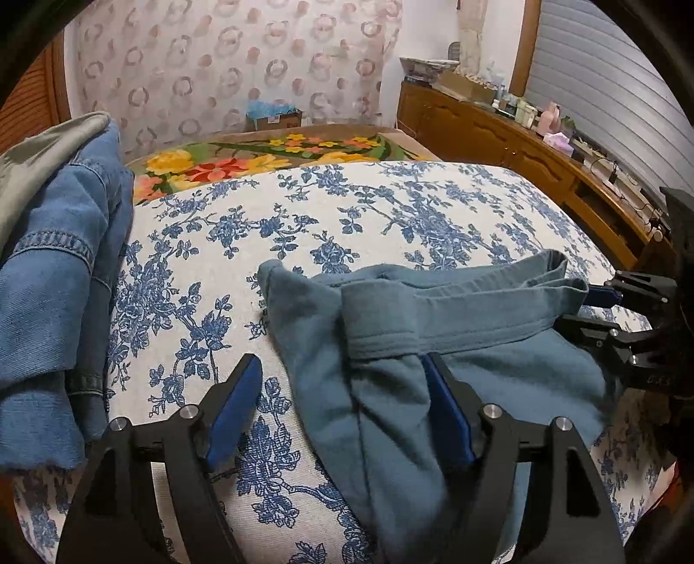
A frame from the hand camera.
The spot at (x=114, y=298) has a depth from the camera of 13.9 centimetres.
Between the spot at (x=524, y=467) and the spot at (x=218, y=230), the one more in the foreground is the spot at (x=524, y=467).
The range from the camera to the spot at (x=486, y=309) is 13.3 centimetres.
